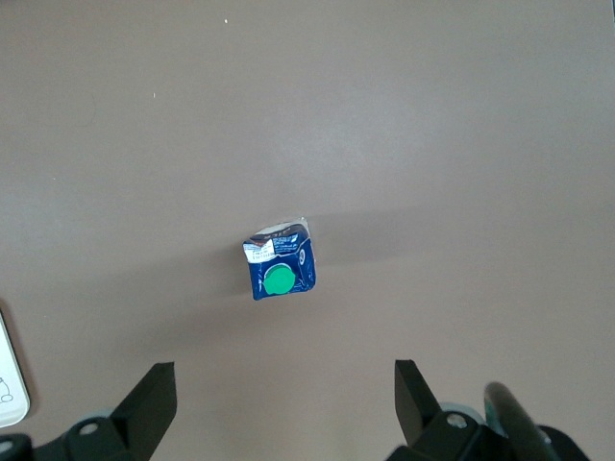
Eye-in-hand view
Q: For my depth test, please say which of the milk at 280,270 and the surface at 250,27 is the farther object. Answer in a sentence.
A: The surface at 250,27 is the farther one.
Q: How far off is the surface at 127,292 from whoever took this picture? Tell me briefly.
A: Estimated at 599 millimetres.
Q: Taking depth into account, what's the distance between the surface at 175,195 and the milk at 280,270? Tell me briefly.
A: Around 274 millimetres, point to point.
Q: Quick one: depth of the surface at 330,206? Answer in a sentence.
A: Its depth is about 595 millimetres.
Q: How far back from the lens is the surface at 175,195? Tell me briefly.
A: About 584 millimetres from the camera.
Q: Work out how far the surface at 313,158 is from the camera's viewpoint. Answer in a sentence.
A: It's 585 millimetres away.
